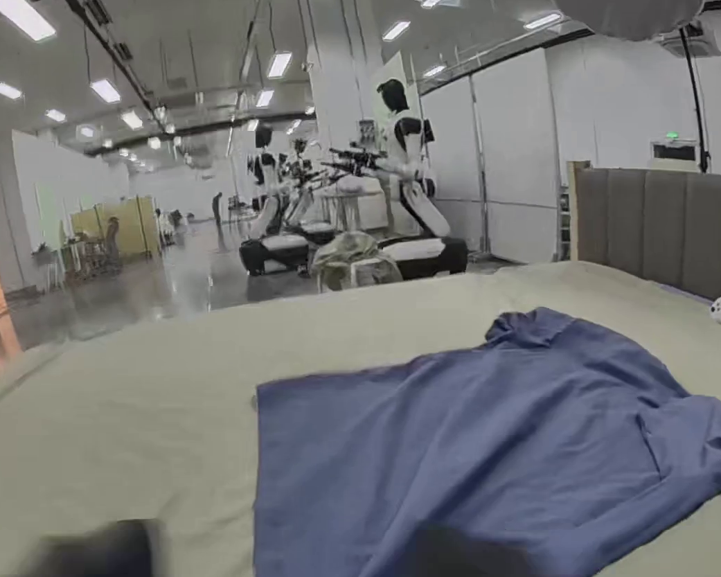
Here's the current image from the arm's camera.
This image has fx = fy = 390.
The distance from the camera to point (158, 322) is 3.4 feet.
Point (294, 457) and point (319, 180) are 16.6 feet apart.
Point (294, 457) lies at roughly 1.4 feet from the camera.
